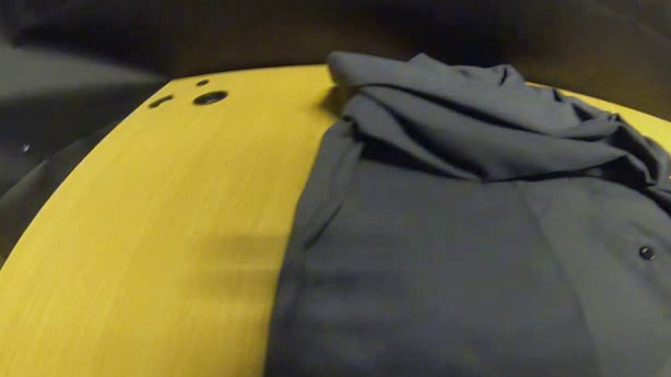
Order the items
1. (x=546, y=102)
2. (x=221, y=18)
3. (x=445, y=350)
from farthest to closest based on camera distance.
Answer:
1. (x=221, y=18)
2. (x=546, y=102)
3. (x=445, y=350)

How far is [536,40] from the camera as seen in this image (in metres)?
0.46

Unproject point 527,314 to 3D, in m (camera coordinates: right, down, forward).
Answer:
(0.121, 0.083, 0.181)

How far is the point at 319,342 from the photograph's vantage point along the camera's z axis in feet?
0.57

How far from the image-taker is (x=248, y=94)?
491 millimetres

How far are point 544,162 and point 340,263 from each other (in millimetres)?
215

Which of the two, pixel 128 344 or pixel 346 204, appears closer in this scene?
pixel 128 344

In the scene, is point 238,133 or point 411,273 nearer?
point 411,273

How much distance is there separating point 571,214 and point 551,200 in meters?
0.02

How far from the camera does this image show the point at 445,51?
0.52m

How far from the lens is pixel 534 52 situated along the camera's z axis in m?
0.48

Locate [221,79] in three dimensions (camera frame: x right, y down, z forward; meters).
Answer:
(-0.193, -0.222, 0.558)

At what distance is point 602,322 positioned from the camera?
167mm

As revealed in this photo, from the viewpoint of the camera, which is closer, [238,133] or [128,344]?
[128,344]

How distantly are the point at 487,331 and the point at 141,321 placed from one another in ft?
0.73

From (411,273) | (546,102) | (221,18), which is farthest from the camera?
(221,18)

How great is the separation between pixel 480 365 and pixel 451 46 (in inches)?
20.63

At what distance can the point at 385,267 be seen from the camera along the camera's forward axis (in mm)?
219

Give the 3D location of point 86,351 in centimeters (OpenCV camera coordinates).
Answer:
(-17.6, 11.1, 17.2)

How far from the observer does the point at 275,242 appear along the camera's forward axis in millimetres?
245

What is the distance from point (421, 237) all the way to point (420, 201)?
4.3cm

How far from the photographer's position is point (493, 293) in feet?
0.65

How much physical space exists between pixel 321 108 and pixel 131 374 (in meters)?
0.37
